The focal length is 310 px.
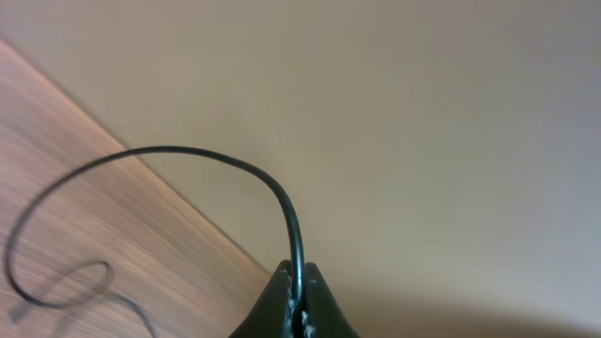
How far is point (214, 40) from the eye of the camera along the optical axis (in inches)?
15.39

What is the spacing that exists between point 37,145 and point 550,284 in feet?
3.07

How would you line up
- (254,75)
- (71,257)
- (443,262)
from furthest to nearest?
(443,262) > (71,257) > (254,75)

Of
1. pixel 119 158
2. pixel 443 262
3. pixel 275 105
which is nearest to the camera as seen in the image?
pixel 275 105

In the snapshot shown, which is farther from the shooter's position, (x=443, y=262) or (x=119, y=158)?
(x=443, y=262)

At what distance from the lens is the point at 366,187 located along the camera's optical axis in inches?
20.23

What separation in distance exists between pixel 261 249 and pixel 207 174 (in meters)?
0.26

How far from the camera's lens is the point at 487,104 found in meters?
0.37

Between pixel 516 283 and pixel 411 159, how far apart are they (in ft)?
1.29

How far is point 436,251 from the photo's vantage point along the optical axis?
59.0cm

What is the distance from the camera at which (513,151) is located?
404 mm

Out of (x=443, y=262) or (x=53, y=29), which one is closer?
(x=53, y=29)

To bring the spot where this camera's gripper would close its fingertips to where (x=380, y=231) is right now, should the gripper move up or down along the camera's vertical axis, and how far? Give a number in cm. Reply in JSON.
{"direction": "down", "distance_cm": 8.5}

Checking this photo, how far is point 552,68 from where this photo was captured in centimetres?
32.3

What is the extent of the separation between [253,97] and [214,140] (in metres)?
0.12

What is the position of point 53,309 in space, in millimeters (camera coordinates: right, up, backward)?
(-358, -202, -436)

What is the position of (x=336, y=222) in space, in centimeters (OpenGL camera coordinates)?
(6.9, -10.4, -59.9)

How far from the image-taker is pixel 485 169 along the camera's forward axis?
43.4 centimetres

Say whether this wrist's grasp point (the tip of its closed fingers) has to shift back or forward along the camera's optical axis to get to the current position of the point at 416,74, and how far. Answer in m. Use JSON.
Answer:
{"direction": "forward", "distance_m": 0.266}

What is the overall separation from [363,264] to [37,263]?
57.8 cm

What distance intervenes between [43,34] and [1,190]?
233 millimetres

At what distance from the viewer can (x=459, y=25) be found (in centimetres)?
31.5

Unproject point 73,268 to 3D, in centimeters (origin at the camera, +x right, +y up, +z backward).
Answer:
(-35.4, -15.3, -46.8)

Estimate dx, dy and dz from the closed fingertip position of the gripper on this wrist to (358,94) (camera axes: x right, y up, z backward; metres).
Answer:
(0.075, 0.132, -0.302)

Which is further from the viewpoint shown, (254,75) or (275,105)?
(275,105)

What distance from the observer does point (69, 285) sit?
0.46 meters

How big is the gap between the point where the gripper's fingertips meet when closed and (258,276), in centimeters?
74.4
